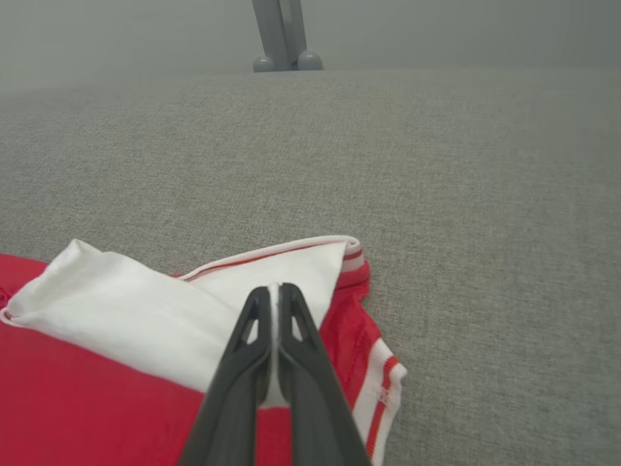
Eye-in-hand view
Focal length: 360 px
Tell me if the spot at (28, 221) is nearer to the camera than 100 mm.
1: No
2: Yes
1
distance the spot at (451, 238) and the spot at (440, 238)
5 mm
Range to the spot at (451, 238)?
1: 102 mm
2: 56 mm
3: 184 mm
3
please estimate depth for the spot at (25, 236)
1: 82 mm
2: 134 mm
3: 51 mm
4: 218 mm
4
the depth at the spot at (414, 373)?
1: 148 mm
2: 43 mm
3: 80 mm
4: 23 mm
1
